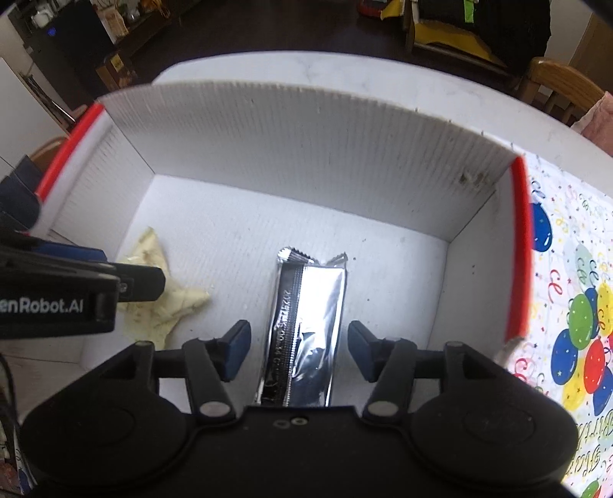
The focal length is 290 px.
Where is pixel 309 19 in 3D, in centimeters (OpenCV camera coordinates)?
(6.9, -186.2, 161.7)

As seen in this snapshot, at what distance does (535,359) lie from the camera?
0.162 metres

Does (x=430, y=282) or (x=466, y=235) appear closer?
(x=466, y=235)

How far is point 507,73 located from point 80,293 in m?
2.037

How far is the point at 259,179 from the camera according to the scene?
0.689ft

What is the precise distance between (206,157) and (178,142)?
0.086 ft

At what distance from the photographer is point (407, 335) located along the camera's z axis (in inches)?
7.21

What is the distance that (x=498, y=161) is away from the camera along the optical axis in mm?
112

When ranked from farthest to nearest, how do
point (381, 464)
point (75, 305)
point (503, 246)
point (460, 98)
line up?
point (460, 98) > point (503, 246) > point (75, 305) > point (381, 464)

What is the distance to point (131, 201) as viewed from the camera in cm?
22.9

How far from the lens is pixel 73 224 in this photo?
0.167 m

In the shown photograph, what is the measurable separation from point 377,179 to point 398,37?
2.051 meters

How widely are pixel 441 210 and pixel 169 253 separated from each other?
0.209 m

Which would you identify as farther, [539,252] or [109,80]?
[109,80]

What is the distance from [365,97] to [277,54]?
0.278 metres

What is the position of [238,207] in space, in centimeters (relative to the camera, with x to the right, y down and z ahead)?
(-5.1, -4.4, 22.7)

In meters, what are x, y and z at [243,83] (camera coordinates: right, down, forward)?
(-0.031, -0.095, 0.130)

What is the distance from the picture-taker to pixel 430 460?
0.039 m

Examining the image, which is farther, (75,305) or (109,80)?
(109,80)

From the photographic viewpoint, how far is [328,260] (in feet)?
0.672

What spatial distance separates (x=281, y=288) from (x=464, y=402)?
5.44 inches

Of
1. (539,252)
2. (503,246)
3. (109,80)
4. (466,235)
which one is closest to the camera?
(503,246)

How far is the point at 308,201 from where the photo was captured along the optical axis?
217 millimetres
